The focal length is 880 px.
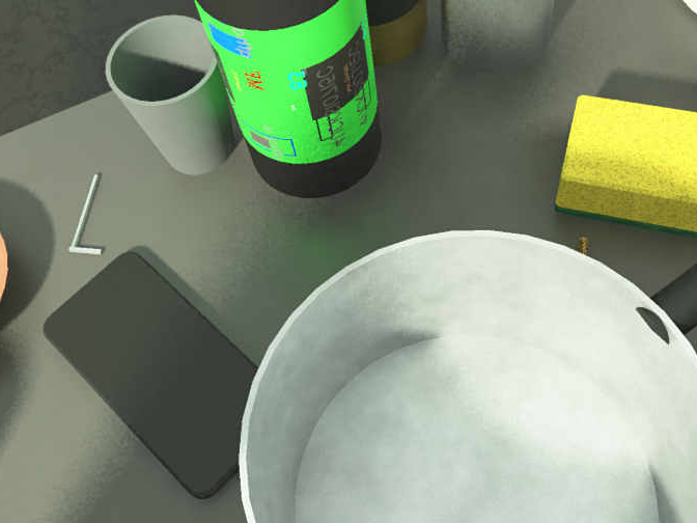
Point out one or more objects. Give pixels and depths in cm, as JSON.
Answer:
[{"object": "cup", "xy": [168, 73], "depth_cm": 56.3}, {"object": "sponge", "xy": [652, 167], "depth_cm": 50.1}, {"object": "hex key", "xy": [82, 222], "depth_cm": 56.9}, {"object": "phone", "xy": [159, 369], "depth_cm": 50.9}]

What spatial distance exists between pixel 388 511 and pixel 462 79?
0.959ft

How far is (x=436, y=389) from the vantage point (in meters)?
0.490

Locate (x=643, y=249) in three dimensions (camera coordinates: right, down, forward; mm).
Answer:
(175, -7, 521)

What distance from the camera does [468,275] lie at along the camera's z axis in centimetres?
44.0

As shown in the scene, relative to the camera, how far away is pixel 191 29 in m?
0.532

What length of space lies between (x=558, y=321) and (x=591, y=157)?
11.0 cm

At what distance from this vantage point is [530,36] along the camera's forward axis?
0.570 metres

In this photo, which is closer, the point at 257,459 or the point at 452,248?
the point at 257,459

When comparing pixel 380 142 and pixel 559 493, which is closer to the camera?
pixel 559 493

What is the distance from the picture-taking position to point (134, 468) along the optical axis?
49.2 centimetres

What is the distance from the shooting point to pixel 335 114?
49.5 cm

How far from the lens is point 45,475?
0.495 meters

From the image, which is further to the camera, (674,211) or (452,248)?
(674,211)

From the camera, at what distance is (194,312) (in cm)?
52.4

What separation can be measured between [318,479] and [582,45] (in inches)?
13.40

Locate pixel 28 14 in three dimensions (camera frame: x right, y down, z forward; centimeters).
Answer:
(-71.2, -55.1, 193.7)

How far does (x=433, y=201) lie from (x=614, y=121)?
118mm
